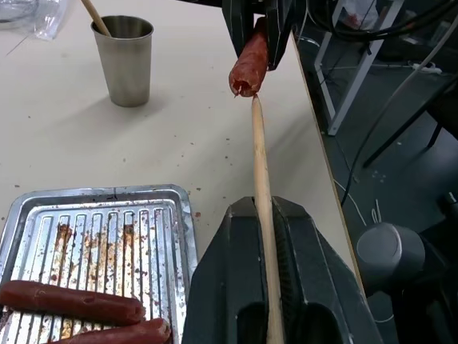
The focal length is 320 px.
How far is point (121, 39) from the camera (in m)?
0.304
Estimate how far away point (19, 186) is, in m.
0.264
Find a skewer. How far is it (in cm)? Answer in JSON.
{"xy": [259, 154], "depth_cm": 10.8}
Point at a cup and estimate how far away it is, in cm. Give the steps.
Pixel: (130, 61)
Edges: (122, 16), (122, 106)
Apparent size = 106 - 16 = 90 px
Real size: about 9.7 cm
Distance from the camera = focal length * real size / apparent size = 320 * 9.7 / 90 = 34.5 cm
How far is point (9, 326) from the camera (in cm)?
19.1
